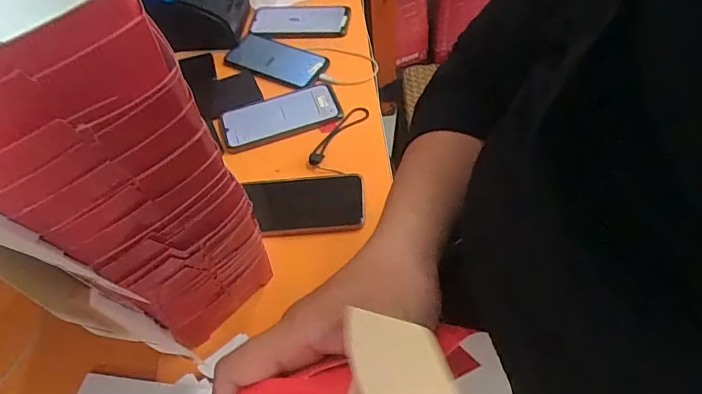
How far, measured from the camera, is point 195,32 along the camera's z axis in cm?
77.1

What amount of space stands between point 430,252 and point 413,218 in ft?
0.084

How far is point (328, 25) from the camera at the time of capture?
2.846 feet

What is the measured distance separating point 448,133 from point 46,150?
0.231 m

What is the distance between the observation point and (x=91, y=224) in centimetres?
29.4

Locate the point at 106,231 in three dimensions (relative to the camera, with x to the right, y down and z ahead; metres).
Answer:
(-0.156, 0.022, 0.305)

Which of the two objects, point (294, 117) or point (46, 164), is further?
point (294, 117)

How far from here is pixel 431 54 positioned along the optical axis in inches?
68.40

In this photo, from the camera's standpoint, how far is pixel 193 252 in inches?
14.85

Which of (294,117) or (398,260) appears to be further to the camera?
(294,117)

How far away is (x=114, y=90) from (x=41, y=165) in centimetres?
5.2

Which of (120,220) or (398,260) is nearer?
(398,260)

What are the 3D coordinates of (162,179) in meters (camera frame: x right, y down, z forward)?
(-0.122, -0.011, 0.309)

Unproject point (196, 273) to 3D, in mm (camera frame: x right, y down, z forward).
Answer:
(-129, 64, 399)

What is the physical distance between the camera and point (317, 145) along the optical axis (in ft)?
2.145

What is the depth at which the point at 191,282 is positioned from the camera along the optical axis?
0.403 metres

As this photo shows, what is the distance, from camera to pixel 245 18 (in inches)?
31.10

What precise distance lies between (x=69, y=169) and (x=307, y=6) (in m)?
0.668

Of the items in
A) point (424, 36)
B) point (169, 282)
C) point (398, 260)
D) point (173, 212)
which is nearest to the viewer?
point (398, 260)

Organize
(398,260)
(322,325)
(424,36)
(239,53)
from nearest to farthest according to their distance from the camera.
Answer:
1. (322,325)
2. (398,260)
3. (239,53)
4. (424,36)

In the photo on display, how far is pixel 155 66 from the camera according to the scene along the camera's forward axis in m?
0.262

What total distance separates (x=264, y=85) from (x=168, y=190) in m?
0.440

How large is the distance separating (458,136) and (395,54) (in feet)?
4.622
